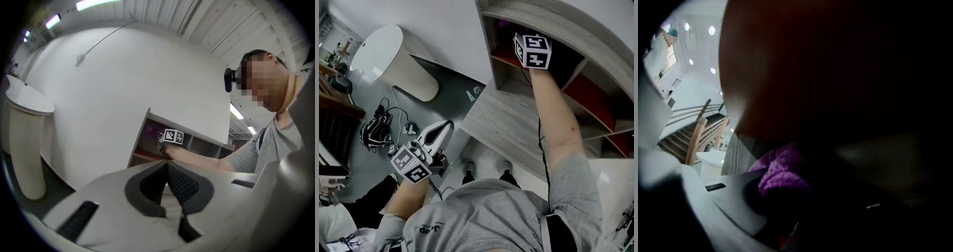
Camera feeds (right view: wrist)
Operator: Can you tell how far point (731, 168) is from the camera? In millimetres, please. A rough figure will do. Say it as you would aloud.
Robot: ninety millimetres
